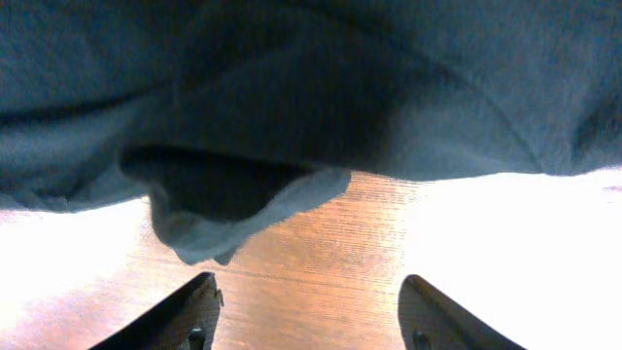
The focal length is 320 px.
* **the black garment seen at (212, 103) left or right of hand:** left
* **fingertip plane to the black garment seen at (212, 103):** 64 mm
